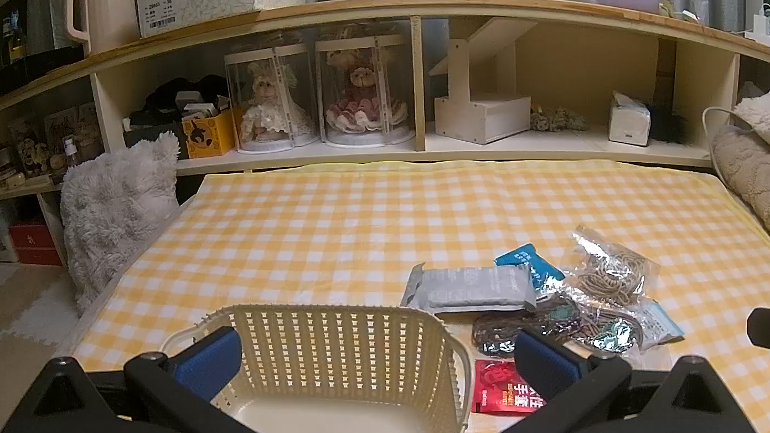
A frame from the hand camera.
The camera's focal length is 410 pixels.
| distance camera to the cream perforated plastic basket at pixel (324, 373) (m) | 0.33 |
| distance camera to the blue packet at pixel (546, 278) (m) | 0.46 |
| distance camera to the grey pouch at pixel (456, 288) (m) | 0.43 |
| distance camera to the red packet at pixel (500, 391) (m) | 0.34 |
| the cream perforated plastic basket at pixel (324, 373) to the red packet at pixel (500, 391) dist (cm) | 16 |
